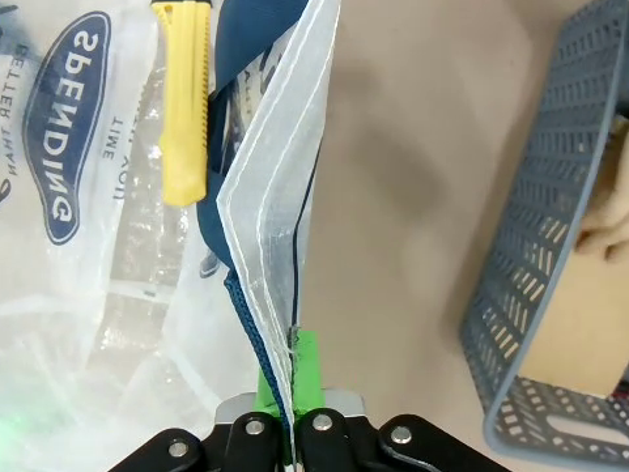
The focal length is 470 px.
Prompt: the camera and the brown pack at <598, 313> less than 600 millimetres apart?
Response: Yes

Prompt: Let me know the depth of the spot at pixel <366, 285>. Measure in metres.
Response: Around 0.358 metres

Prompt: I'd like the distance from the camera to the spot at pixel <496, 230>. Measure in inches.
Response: Around 13.6 inches

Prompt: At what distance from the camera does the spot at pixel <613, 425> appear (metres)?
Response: Around 0.298 metres

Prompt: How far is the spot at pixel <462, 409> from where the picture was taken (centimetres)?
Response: Around 37.2 centimetres

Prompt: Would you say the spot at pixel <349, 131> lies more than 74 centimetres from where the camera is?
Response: No

